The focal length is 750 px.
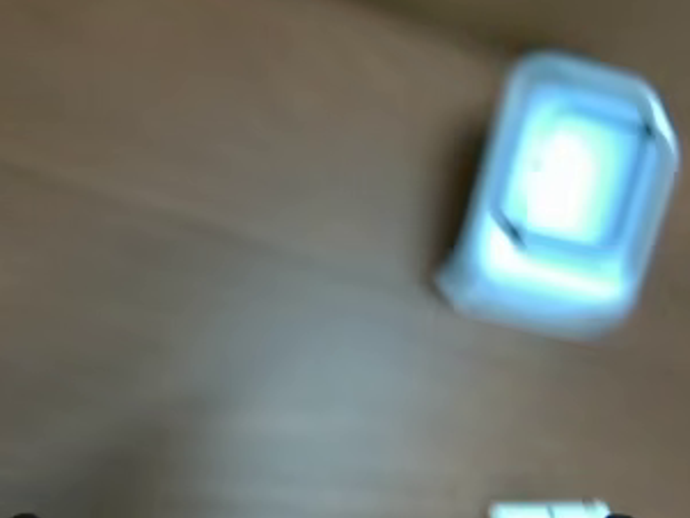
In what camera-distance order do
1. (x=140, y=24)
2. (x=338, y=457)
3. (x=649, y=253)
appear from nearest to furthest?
1. (x=338, y=457)
2. (x=140, y=24)
3. (x=649, y=253)

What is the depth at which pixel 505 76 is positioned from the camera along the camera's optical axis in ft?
1.62

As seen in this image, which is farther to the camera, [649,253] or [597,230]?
[649,253]

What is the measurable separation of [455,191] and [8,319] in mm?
272

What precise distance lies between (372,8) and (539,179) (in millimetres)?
168

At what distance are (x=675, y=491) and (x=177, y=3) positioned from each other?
42.6cm

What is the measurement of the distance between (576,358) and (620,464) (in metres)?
0.07

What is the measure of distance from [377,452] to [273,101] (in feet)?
0.71

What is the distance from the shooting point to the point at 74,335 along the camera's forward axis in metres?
0.40

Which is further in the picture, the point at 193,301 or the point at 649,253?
the point at 649,253

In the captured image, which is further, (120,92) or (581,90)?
(120,92)

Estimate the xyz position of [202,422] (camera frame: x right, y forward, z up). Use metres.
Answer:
(-0.079, 0.405, -0.091)

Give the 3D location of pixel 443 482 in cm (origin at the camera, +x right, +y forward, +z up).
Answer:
(5.7, 42.8, -13.0)

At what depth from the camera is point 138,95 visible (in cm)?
43.7

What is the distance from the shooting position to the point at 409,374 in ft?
1.43

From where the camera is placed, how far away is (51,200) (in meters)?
0.41

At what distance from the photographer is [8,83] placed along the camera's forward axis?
16.60 inches

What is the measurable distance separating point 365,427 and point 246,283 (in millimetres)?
107

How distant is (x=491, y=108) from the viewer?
48.6 cm

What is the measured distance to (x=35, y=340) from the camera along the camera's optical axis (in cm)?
39.5

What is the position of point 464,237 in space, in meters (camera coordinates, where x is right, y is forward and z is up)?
(0.067, 0.426, 0.012)

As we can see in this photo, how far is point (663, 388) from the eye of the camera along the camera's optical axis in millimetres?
472

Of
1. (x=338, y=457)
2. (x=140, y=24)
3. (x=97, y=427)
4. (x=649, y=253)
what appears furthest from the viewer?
(x=649, y=253)
